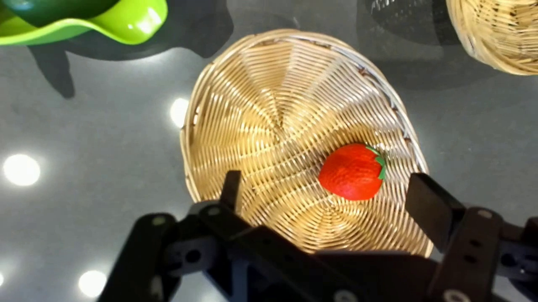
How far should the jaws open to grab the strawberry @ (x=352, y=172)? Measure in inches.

Measured across, the strawberry @ (x=352, y=172) comes to 1.8 inches.

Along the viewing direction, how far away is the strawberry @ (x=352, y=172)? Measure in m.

The camera is separated from the strawberry @ (x=352, y=172) by 0.229 meters.

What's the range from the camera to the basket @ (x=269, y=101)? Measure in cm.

The depth of the basket @ (x=269, y=101) is 25.0 centimeters.

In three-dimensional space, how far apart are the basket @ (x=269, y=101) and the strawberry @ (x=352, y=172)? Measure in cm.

The Euclidean distance from the basket @ (x=269, y=101) to the strawberry @ (x=352, y=172) measures 8.6 centimeters.

